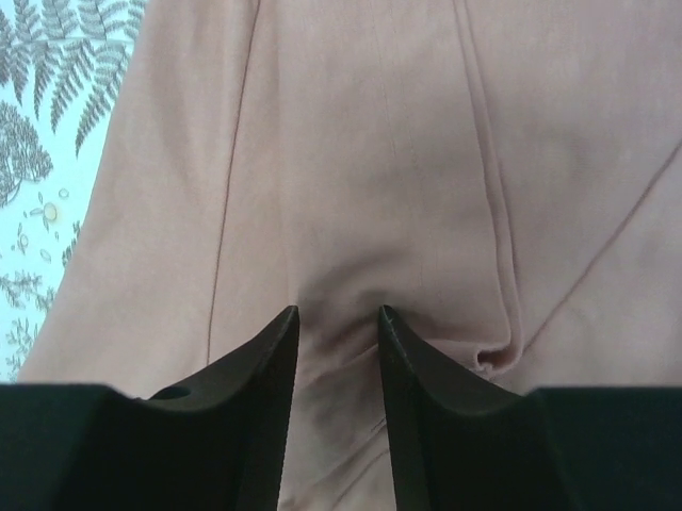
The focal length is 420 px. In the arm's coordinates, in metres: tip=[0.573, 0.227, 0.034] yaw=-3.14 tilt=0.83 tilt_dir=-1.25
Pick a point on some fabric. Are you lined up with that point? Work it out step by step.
Fabric: at (460, 164)
Spot straight below the gripper: (344, 309)
Gap right in the picture ≈ 0.041 m
Gap up in the picture ≈ 0.052 m
Picture right, in the arm's axes = (cos(yaw), sin(yaw)) = (cos(-3.14), sin(-3.14)) = (-1.000, -0.002)
Picture up, in the arm's axes = (-sin(yaw), cos(yaw)) = (0.002, -1.000)
Move = gap right × picture right + gap up × picture up = 0.041 × (-1.000, -0.002) + 0.052 × (0.002, -1.000) = (-0.041, -0.052) m
New position = tip + move = (0.573, 0.227) + (-0.041, -0.052) = (0.532, 0.175) m
Length of the move = √((-0.041)² + (-0.052)²) = 0.066 m
Lined up (within 0.02 m)? 0.066 ≥ 0.02, so no
